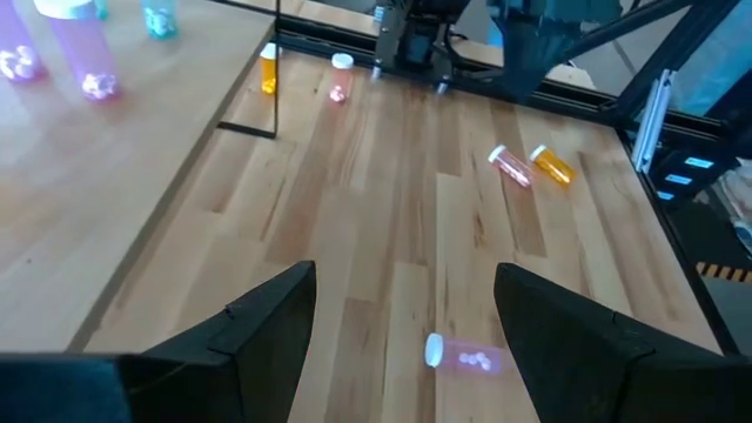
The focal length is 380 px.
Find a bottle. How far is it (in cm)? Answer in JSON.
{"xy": [64, 19], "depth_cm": 20.1}
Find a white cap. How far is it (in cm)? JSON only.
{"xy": [435, 341], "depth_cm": 32.6}
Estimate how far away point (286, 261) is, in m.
0.362
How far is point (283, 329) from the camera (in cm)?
7.6
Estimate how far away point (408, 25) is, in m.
0.554
